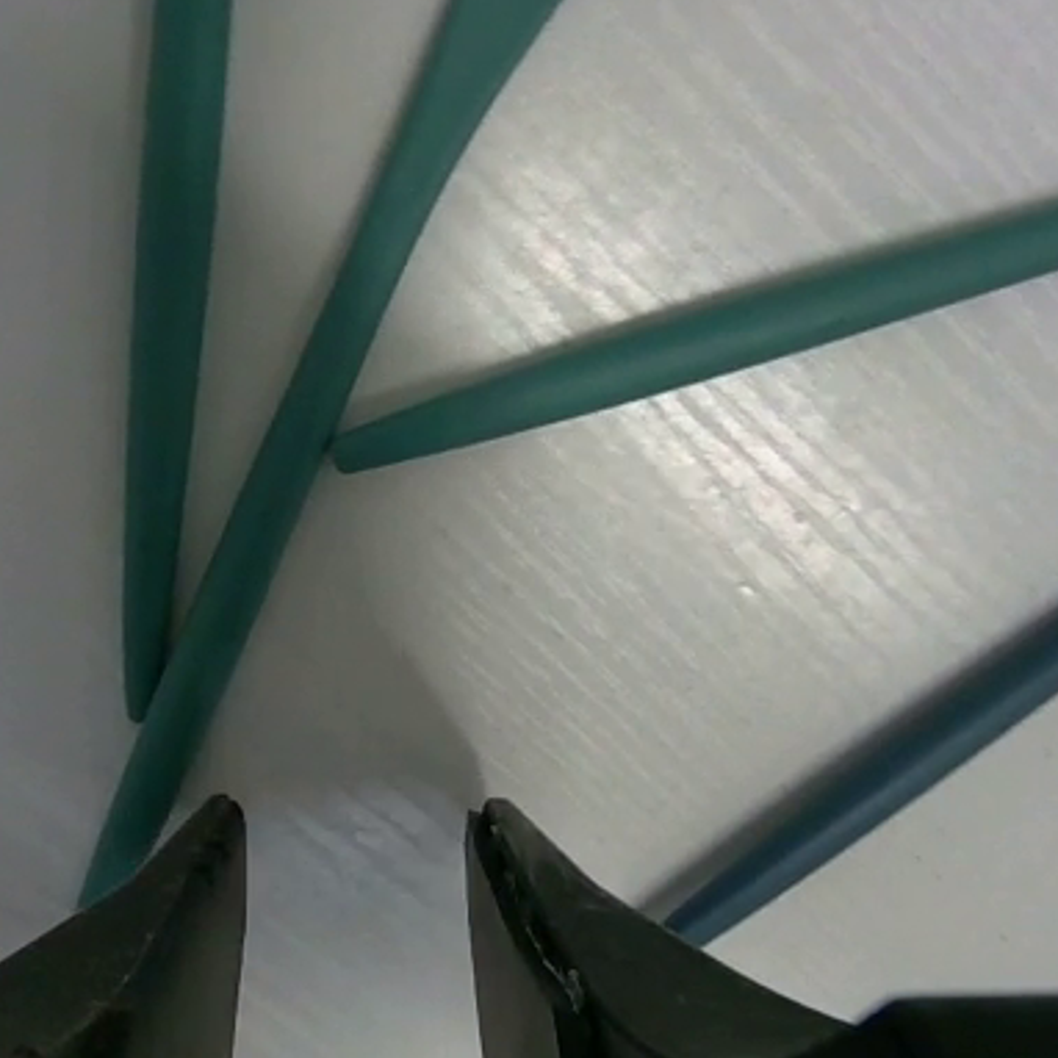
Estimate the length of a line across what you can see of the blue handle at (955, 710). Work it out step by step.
True size ≈ 1.0 cm
Endpoints: (939, 687), (982, 747)
Apparent size = √((982 − 939)² + (747 − 687)²) = 74 px
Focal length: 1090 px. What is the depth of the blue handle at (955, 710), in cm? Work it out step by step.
Depth = focal length × true size / apparent size = 1090 × 1.0 / 74 = 14.7 cm
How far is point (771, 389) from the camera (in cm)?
13.4
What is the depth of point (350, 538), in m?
0.140
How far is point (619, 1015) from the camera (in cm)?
7.5
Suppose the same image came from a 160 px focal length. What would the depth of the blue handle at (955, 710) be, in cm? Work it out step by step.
Depth = focal length × true size / apparent size = 160 × 1.0 / 74 = 2.2 cm
